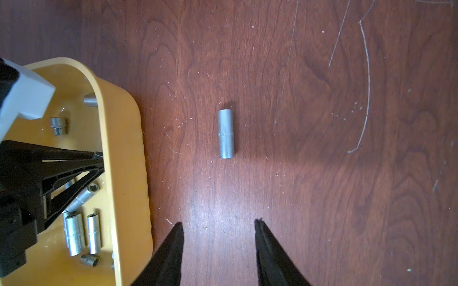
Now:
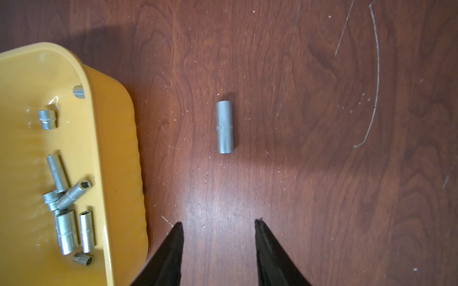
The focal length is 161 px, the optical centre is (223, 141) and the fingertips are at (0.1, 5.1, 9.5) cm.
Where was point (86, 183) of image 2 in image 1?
[94, 187]
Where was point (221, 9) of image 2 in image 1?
[223, 24]
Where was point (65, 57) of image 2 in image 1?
[79, 70]
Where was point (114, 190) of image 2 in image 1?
[123, 193]
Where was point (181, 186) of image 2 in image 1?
[185, 189]
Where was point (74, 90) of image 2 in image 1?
[85, 99]
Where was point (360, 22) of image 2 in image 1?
[351, 36]
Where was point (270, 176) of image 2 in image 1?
[269, 180]
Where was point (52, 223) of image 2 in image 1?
[61, 225]
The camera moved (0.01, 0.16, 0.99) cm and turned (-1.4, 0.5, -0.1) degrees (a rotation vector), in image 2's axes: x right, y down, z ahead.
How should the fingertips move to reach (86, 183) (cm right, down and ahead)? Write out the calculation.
Same point in image 1: (94, 187)
Lens distortion: small
Without the rotation = (94, 187) rotated by (1.4, -0.5, 0.1) degrees = (92, 183)
Parallax in x = 92 - 86 = 6 px, too small to triangulate
Estimated depth ≈ 20.3 cm
Right of the camera ≈ -17.3 cm
Down from the camera ≈ 5.1 cm
From the fingertips = (right, down, depth) - fingertips = (-17.3, 5.1, 20.3) - (0.1, 5.1, 9.5) = (-17.4, 0.0, 10.8) cm
Is that point where the fingertips would close? no
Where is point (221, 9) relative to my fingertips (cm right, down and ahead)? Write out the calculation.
Same point in image 1: (223, 24)
Lens distortion: small
Without the rotation = (223, 24) rotated by (1.4, -0.5, 0.1) degrees = (222, 18)
Parallax in y = 18 - 9 = 9 px, too small to triangulate
Estimated depth ≈ 16.1 cm
Right of the camera ≈ -0.1 cm
Down from the camera ≈ -12.3 cm
From the fingertips = (right, down, depth) - fingertips = (-0.1, -12.3, 16.1) - (0.1, 5.1, 9.5) = (-0.2, -17.4, 6.6) cm
Is that point where the fingertips would close? no
